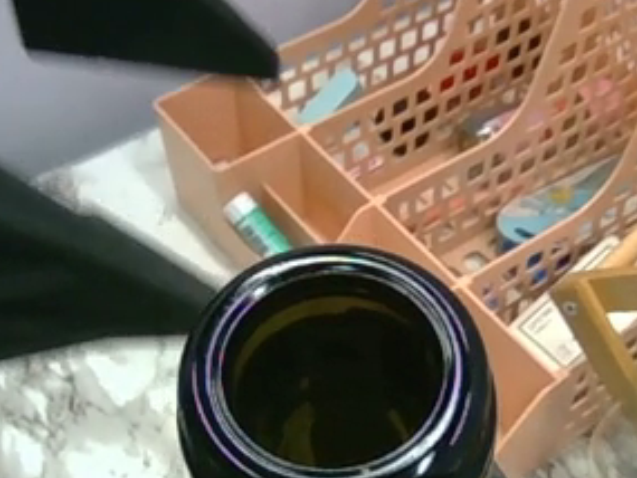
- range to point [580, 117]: 66 cm
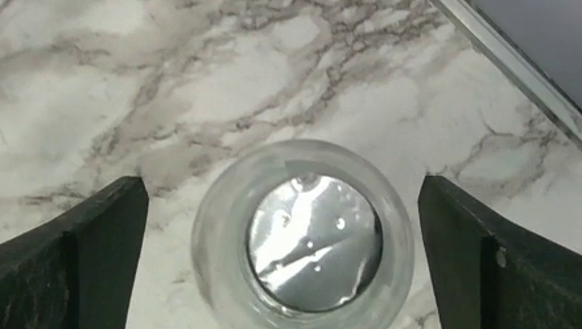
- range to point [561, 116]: 39 cm
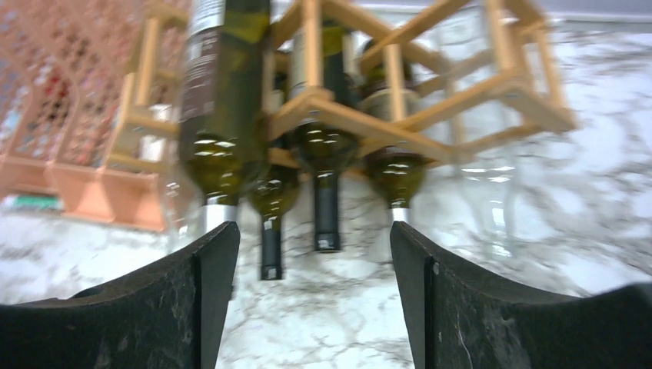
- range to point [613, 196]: 43 cm
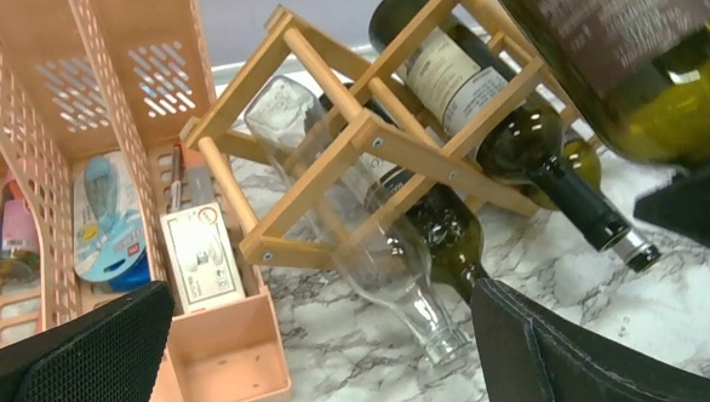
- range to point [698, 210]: 24 cm
